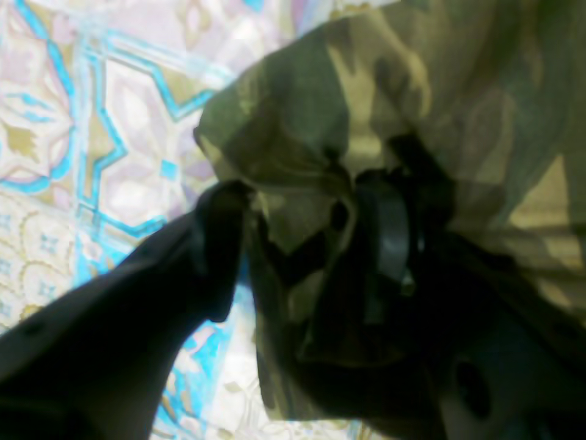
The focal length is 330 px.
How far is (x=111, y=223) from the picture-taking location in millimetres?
157

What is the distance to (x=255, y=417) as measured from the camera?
0.17 m

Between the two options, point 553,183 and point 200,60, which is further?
point 200,60

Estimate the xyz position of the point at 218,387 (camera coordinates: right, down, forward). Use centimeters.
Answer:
(-3.7, 8.4, 16.7)

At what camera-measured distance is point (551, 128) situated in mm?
86

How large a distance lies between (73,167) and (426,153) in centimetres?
15.0

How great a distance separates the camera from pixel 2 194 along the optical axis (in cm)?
17.4

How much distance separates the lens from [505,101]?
88 mm

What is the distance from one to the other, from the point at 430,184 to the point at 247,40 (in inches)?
3.07

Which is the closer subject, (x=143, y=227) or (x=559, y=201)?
(x=559, y=201)

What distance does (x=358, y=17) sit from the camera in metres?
0.10

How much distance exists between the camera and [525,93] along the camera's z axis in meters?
0.09

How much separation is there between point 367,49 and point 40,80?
139mm

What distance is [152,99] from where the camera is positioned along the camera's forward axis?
13.2 cm

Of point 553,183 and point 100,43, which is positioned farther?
point 100,43

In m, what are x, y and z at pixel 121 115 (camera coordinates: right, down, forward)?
(-0.070, -0.042, 0.139)

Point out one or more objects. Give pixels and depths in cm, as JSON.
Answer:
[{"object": "T-shirt", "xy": [462, 92], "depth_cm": 9.0}]
